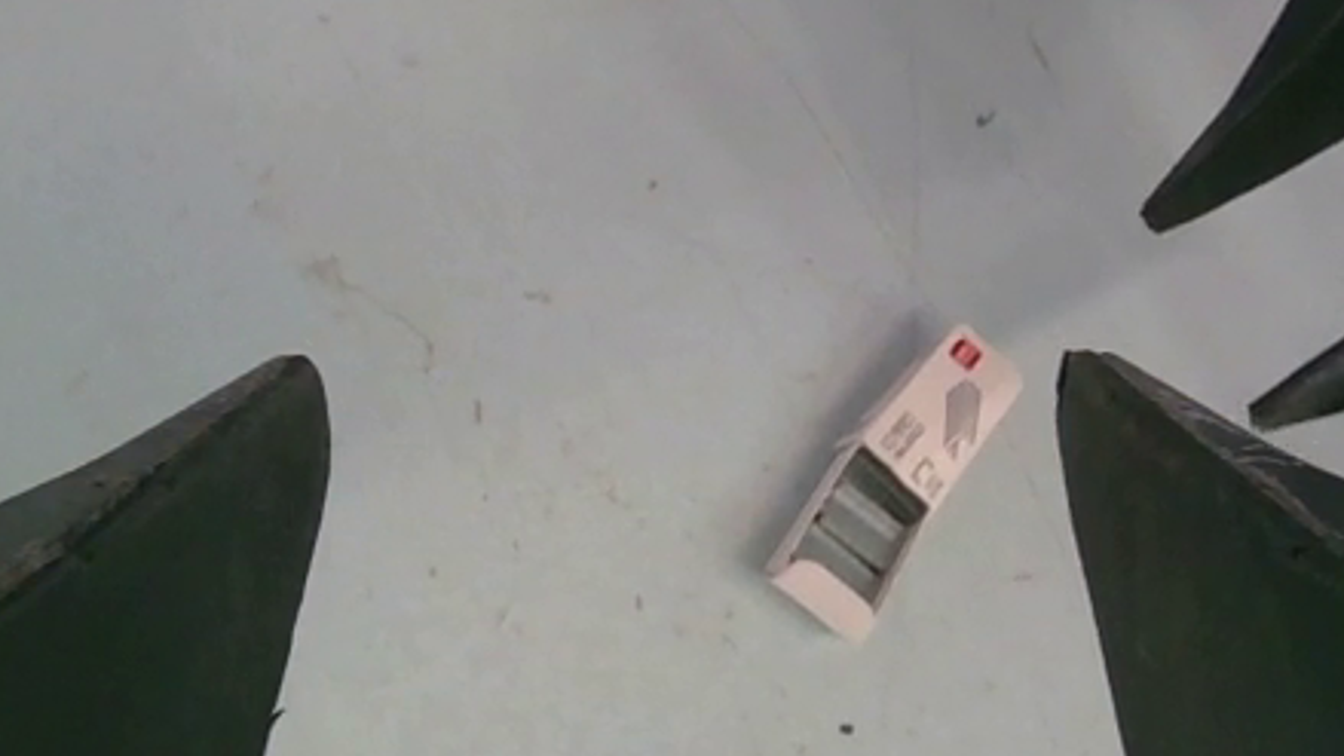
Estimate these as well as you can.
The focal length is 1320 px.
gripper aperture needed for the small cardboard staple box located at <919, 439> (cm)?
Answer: 3.1 cm wide.
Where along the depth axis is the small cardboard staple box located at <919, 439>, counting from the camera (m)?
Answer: 0.366 m, roughly.
